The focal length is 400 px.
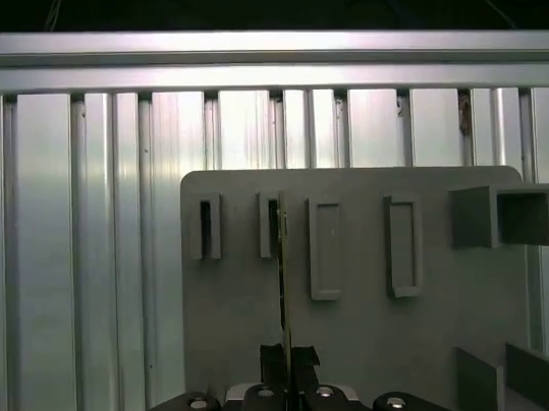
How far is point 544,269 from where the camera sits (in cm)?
25.7

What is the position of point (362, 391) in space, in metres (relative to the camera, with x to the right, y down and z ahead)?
(0.051, 0.109, 0.236)

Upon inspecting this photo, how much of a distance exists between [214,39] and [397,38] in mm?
114

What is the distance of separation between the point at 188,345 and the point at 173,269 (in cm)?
4.5

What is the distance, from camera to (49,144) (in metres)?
0.235

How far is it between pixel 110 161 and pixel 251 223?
9.3cm

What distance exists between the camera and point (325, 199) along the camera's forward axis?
228 mm

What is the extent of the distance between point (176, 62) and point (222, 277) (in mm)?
137

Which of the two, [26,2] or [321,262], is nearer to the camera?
[321,262]

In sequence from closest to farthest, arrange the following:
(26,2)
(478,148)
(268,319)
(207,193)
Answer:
(207,193) → (268,319) → (478,148) → (26,2)

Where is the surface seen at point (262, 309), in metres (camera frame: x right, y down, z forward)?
(-0.007, 0.060, 0.233)

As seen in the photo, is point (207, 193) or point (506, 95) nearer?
point (207, 193)

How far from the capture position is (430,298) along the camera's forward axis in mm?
241

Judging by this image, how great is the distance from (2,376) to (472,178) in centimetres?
30.4

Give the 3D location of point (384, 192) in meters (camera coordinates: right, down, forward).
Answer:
(0.065, -0.008, 0.241)

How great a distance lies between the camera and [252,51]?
0.246 m

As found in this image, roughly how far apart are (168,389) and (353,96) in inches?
8.25

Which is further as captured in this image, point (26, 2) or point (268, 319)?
point (26, 2)

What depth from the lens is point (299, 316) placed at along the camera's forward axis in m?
0.234

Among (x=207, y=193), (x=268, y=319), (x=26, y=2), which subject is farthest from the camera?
(x=26, y=2)

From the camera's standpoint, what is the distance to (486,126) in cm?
25.8

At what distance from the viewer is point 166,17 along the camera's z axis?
3.520 feet

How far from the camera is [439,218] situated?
9.58 inches
